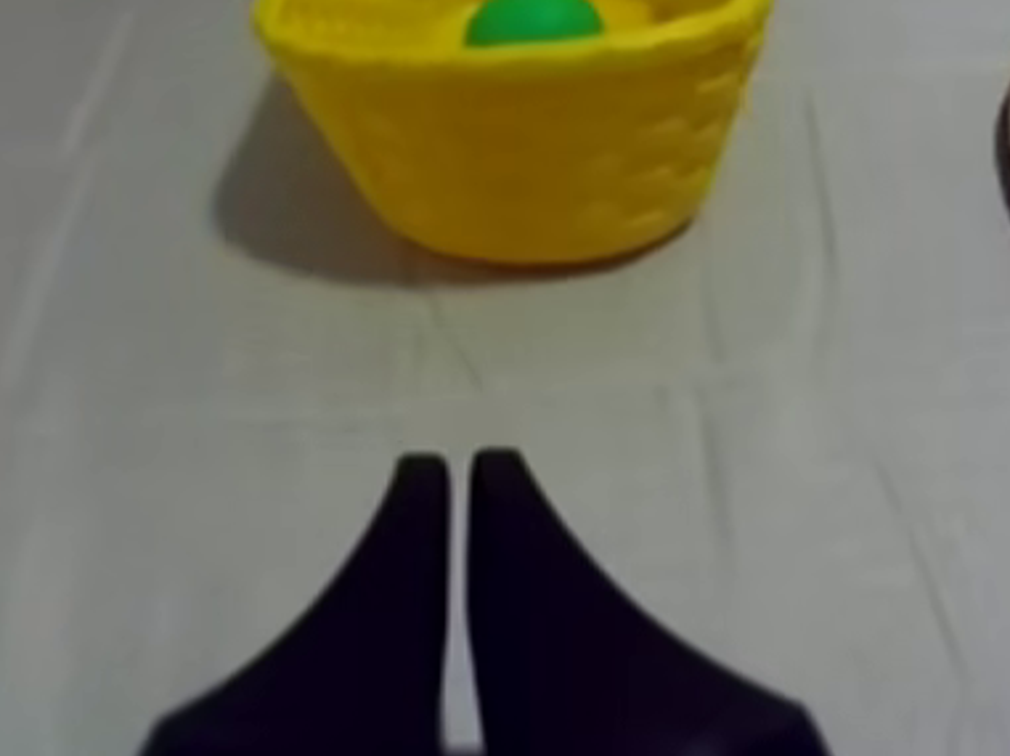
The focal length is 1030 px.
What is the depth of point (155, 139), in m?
0.518
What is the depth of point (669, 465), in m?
0.337
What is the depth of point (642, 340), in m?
0.378
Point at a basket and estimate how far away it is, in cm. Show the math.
Pixel: (550, 163)
Opposite edges: (258, 34), (764, 34)
Apparent span = 764 - 258 = 506 px
True span: about 18.0 cm
Distance from the camera = focal length * true span / apparent span = 1030 * 18.0 / 506 = 36.6 cm
